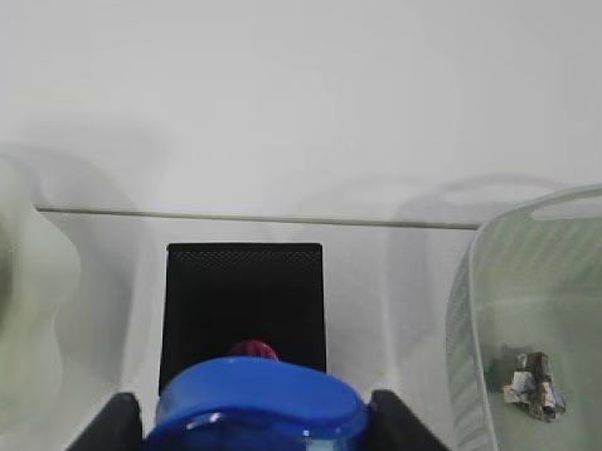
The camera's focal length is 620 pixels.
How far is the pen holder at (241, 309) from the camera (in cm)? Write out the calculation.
Physical span: about 7.2 cm
Edges: (163, 317), (324, 317)
Apparent span = 324 - 163 = 161 px
Depth = focal length * physical span / apparent span = 620 * 7.2 / 161 = 27.7 cm
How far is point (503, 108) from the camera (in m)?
0.432
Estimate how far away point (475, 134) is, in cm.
42.6
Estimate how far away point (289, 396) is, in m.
0.111
